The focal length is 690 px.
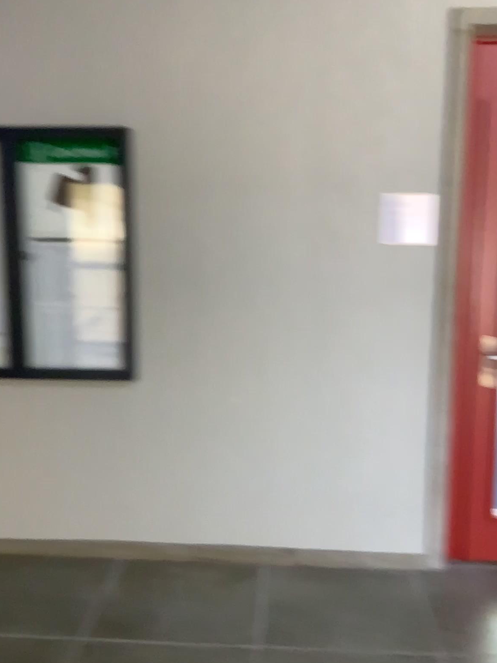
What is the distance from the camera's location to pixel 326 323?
10.2 feet

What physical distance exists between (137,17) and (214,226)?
0.95 meters

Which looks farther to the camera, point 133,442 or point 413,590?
point 133,442

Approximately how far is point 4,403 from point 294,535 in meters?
1.51

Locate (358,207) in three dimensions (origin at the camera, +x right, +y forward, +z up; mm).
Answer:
(483, 3032, 543)

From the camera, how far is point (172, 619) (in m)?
2.79

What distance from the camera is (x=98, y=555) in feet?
10.8

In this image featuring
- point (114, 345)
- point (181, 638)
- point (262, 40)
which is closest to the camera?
point (181, 638)

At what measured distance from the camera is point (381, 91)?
295 centimetres

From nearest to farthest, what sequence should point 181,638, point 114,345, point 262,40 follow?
1. point 181,638
2. point 262,40
3. point 114,345

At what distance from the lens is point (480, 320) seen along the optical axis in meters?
3.13

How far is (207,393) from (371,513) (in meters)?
0.94

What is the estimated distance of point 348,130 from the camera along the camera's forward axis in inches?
118

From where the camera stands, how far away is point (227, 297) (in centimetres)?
314

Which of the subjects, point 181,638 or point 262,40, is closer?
point 181,638

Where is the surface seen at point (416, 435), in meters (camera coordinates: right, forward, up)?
(0.77, 3.17, -0.48)

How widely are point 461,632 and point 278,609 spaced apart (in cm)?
73

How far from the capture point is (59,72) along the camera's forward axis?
3.04 metres

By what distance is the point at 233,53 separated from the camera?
9.75ft

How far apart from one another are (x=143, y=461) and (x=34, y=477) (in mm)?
544

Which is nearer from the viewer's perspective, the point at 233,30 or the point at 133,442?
the point at 233,30

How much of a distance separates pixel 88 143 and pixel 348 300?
1.35 m

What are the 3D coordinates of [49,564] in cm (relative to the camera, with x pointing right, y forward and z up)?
(-92, 322, -108)
